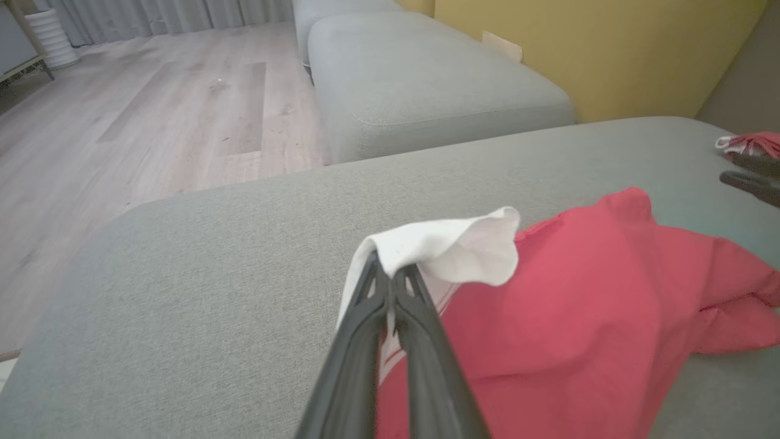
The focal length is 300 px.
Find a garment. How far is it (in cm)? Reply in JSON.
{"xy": [632, 293], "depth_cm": 19.4}
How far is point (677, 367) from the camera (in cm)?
19.7
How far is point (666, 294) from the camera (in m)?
0.20
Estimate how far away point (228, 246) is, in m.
0.31
